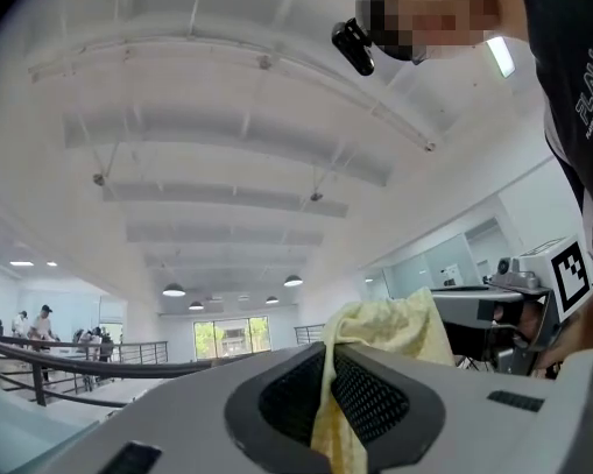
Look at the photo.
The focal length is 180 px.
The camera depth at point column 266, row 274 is 6.8 m.
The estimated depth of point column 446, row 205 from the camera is 2.3 m.
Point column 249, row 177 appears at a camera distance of 3.4 m.
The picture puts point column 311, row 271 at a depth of 6.7 m.
